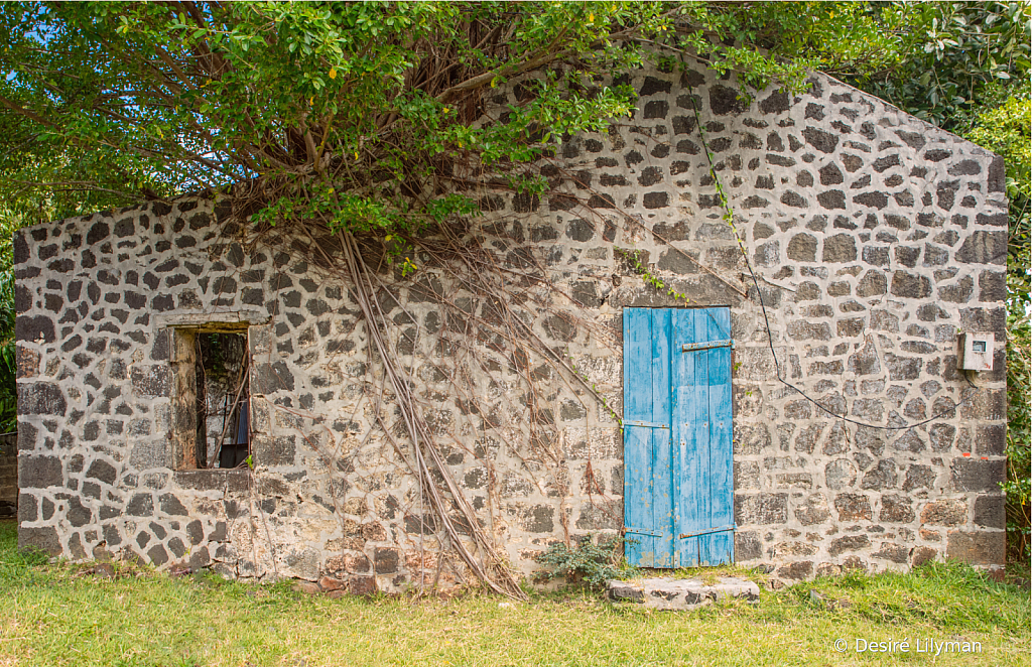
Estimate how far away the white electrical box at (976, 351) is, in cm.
465.2
